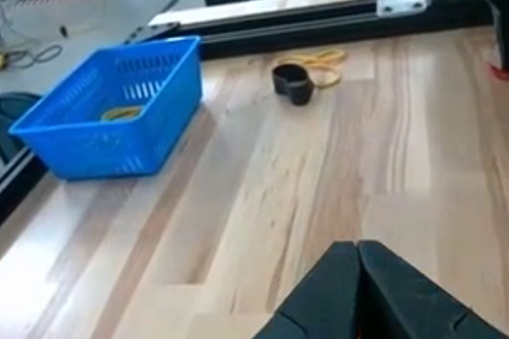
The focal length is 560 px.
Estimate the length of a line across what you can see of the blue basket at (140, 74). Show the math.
Actual size ≈ 14.2 cm
Edges: (25, 115), (198, 104)
Size in pixels = √((198 − 25)² + (115 − 104)²) = 173 px
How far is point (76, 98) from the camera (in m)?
0.50
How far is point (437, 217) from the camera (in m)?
0.34
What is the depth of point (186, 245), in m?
0.36
